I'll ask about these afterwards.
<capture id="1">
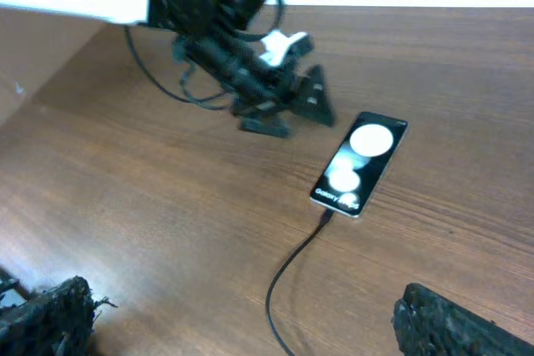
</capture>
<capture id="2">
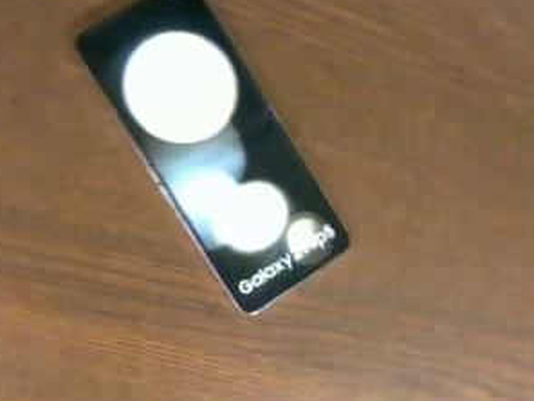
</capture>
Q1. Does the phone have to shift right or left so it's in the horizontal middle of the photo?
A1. Right.

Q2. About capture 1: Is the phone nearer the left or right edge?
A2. Right.

